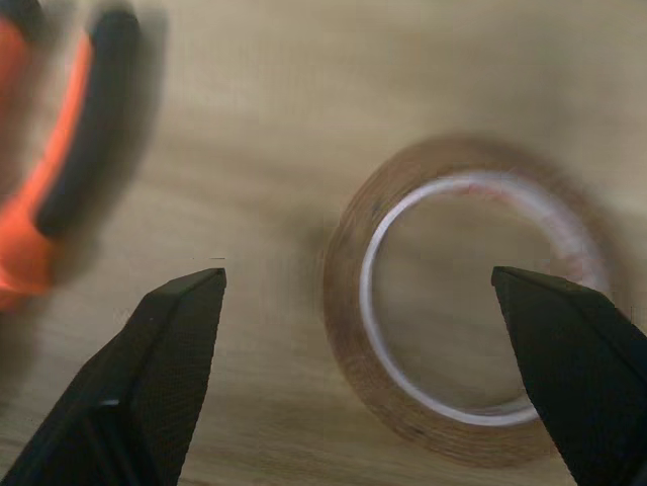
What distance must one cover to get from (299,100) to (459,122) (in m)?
0.06

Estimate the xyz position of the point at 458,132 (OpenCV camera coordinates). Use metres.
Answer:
(0.051, -0.041, 0.147)

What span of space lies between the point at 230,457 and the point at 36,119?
12.5 cm

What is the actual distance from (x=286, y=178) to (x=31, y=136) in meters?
0.09

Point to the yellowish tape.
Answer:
(471, 340)

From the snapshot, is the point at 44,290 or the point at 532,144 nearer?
the point at 44,290

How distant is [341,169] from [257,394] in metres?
0.08

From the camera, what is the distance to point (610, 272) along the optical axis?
14.2cm

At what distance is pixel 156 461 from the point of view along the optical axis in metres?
0.06

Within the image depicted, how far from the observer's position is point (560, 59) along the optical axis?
16.0 centimetres

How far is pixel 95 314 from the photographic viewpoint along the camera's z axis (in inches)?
4.80

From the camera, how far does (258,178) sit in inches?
5.41

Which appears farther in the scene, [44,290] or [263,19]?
[263,19]

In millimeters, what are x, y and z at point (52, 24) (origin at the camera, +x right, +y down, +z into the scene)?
(-94, -75, 135)

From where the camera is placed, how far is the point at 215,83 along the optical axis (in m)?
0.14

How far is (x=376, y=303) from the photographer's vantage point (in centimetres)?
12.9

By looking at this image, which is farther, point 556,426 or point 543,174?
point 543,174

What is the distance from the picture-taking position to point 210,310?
89 millimetres
